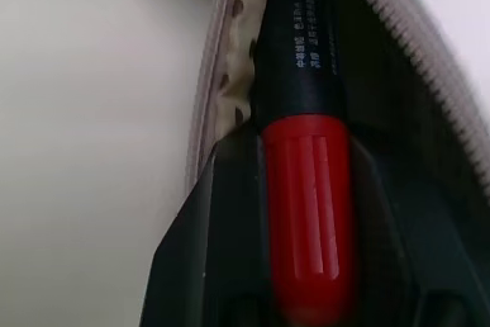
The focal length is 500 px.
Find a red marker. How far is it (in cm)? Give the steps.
Pixel: (299, 103)
Edges: (253, 105), (343, 97)
Span in the image = √((343 − 253)² + (105 − 97)²) = 90 px
Actual span ≈ 1.6 cm
Distance from the camera = focal length × actual span / span in the image = 500 × 1.6 / 90 = 8.9 cm
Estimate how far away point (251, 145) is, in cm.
8.3
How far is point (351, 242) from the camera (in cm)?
7.3
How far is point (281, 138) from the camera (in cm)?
8.1
